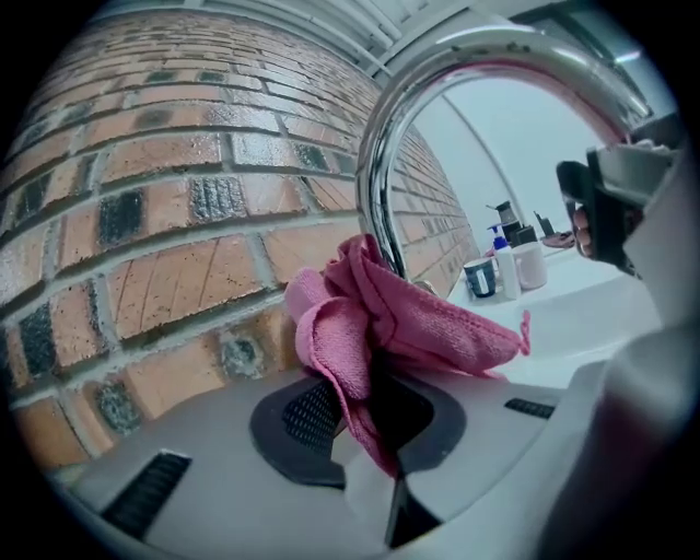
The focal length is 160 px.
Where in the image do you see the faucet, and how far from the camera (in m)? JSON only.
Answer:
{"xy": [378, 174], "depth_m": 0.083}

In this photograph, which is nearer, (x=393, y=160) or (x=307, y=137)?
(x=393, y=160)

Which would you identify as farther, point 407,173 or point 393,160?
point 407,173

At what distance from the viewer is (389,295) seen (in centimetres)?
9.3

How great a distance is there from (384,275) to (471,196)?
1.48 meters

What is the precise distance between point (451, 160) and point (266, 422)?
5.488 feet

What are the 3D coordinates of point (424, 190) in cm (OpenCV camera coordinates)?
(23.8, -28.6, 48.0)

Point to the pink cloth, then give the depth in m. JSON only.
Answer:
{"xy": [378, 317], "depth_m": 0.095}

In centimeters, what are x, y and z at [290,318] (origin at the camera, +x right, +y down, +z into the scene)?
(-5.0, 3.3, 12.5)

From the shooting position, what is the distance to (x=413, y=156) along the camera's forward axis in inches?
21.75

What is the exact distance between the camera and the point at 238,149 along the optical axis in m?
0.12

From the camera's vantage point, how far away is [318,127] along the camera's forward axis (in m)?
0.21

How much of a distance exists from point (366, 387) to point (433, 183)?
81.3cm

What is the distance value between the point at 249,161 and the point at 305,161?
2.78 inches

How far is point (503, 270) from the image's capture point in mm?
291

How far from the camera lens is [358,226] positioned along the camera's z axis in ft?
0.68

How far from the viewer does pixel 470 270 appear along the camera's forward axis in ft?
1.22

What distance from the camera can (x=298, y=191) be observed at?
6.25 inches

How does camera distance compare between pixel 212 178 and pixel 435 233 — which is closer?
pixel 212 178
